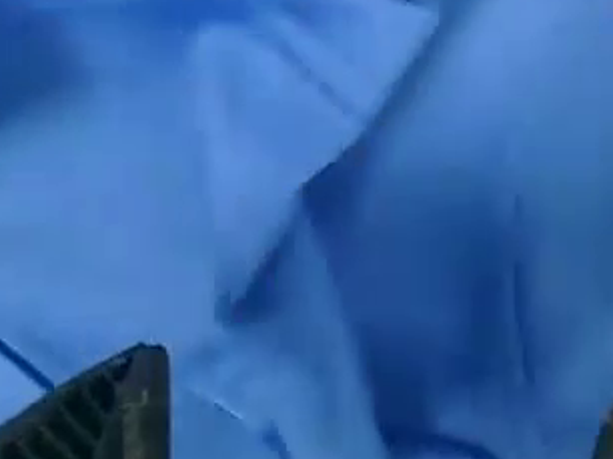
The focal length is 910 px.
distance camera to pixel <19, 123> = 148 mm
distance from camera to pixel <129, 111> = 148 mm
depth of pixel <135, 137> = 148 mm
